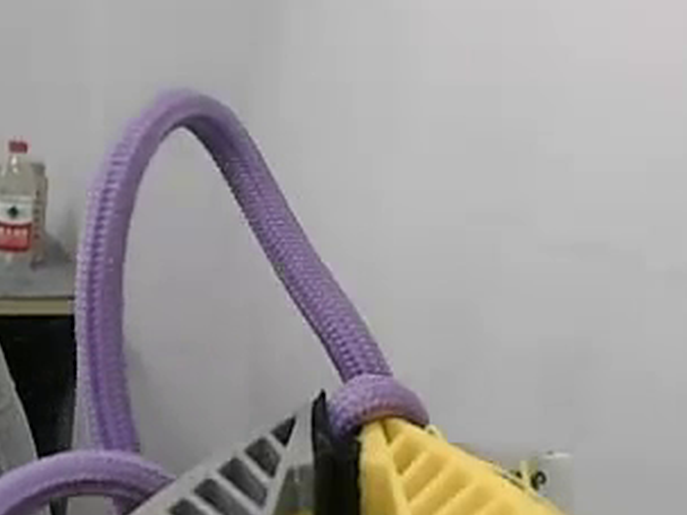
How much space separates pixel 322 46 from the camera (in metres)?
1.436

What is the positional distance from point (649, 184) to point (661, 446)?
0.796 ft

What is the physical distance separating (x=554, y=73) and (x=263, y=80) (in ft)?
2.148

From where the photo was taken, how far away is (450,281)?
3.932 feet

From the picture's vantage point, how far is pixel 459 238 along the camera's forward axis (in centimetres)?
117.9

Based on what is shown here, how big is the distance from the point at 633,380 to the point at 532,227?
207 mm

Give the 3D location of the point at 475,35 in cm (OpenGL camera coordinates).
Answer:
(15.0, 25.2, -114.6)

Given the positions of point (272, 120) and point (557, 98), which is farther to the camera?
point (272, 120)

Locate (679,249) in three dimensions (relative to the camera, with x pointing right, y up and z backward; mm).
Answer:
(302, 7, -897)

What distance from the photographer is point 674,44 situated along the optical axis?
2.951 feet

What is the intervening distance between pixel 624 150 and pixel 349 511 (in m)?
0.876

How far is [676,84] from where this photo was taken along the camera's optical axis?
2.944ft

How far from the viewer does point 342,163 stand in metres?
1.403

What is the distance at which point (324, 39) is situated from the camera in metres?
1.429

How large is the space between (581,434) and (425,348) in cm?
27.7

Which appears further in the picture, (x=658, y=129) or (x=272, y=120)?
(x=272, y=120)

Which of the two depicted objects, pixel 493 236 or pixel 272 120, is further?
pixel 272 120

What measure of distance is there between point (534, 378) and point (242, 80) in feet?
2.585

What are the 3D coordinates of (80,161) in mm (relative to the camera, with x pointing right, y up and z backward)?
(-497, 183, -1996)

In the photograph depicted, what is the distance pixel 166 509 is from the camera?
0.107 metres

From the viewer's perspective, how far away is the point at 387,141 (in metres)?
1.308
